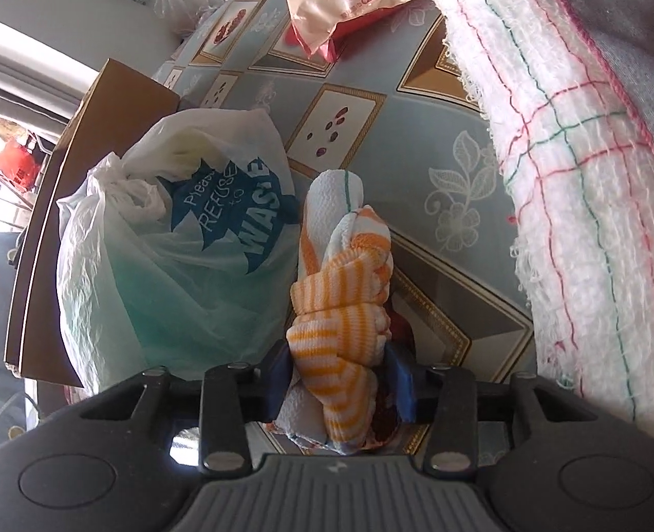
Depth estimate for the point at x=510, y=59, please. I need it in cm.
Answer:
11.3cm
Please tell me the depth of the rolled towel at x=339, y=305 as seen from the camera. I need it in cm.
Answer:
12.6cm
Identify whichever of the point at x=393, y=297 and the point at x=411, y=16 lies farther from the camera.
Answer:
the point at x=411, y=16
